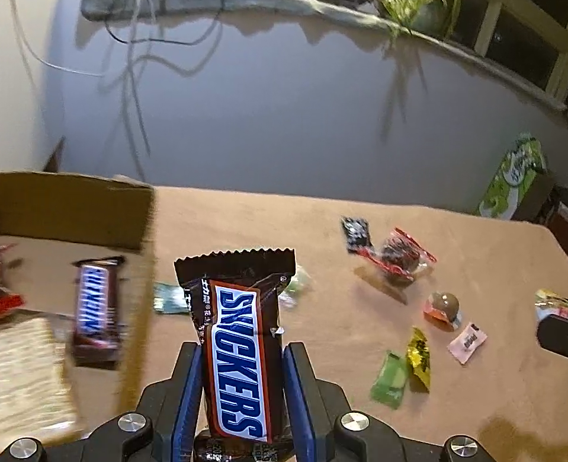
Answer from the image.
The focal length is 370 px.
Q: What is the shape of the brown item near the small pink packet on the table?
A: Round, like a ball.
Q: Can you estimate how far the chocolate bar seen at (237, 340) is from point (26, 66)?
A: Approximately 21.4 inches.
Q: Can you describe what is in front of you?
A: I see a tan table with small, colorful wrapped items scattered across it, and a Snickers bar upright between my gripper's fingers. A cardboard box on the left holds another Snickers and other items. Behind the table is a bluish-grey wall with some cables hanging down and a plant near the window.
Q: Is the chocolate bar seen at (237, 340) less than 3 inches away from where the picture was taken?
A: No.
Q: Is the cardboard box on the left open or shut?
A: The cardboard box is open at the top.
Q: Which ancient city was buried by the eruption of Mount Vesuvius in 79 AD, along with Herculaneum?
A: Pompeii
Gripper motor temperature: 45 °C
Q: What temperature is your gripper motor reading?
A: My gripper motor is reading 45 °C.
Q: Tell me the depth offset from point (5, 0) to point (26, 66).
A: Approximately 4.6 inches.
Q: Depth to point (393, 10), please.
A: Approximately 23.4 inches.
